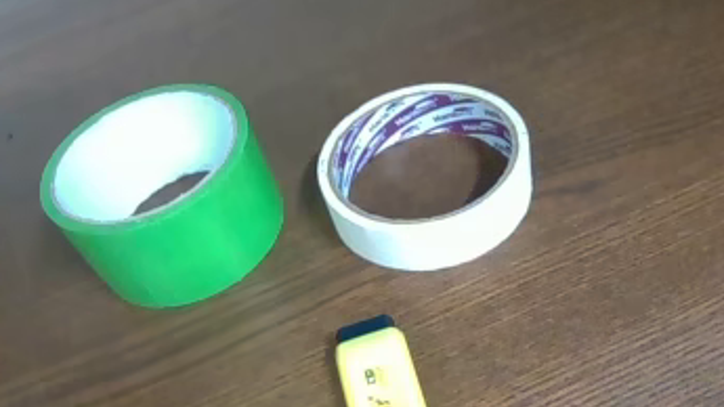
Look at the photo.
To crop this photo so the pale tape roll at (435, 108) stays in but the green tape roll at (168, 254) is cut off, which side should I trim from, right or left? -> left
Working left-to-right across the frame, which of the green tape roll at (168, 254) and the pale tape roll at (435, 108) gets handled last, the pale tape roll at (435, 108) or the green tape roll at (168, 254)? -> the pale tape roll
